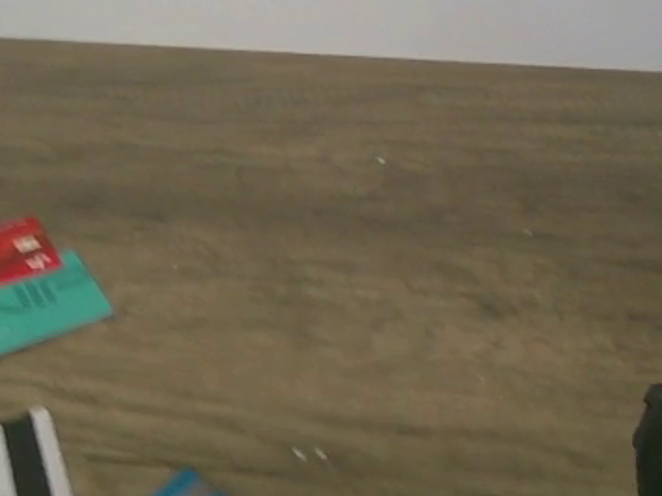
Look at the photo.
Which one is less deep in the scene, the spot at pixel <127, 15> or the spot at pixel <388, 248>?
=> The spot at pixel <388, 248>.
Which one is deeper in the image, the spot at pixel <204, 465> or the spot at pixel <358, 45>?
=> The spot at pixel <358, 45>.
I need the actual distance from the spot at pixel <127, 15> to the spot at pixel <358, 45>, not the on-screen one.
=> 19.5 centimeters.
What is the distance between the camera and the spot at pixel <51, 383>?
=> 31.0 centimeters.
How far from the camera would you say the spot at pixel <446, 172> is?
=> 46.2 centimeters.
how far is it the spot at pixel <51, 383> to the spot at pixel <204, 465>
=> 7.9 centimeters.
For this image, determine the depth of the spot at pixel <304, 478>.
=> 28.4 centimeters.
